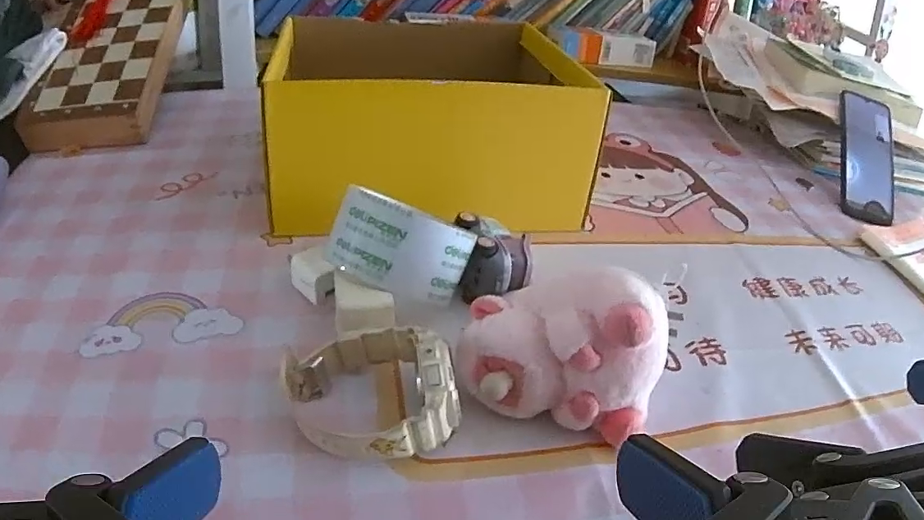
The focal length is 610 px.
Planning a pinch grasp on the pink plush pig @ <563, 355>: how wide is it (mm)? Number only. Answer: 103
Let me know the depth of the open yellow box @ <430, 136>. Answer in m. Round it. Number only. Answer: 0.40
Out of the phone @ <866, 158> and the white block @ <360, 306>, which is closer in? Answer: white block
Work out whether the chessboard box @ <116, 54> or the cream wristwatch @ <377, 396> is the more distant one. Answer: chessboard box
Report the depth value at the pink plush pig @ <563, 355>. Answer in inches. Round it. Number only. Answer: 11
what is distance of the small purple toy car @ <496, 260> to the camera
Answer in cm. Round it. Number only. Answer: 37
